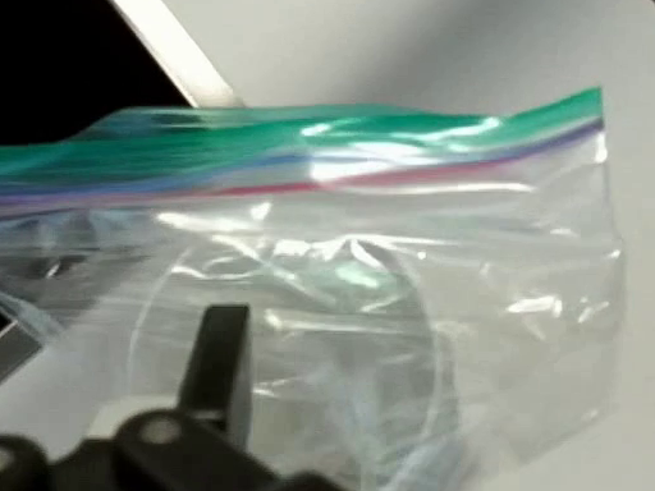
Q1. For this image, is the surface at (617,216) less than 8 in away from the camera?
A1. Nope

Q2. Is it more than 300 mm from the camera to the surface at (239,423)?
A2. Nope

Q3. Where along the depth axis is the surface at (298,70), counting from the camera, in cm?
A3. Somewhere near 40.8 cm.

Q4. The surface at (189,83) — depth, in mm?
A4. Somewhere near 418 mm.

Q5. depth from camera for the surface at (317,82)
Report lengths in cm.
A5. 40.4 cm from the camera.

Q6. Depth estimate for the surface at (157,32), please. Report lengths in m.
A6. The depth is 0.429 m.

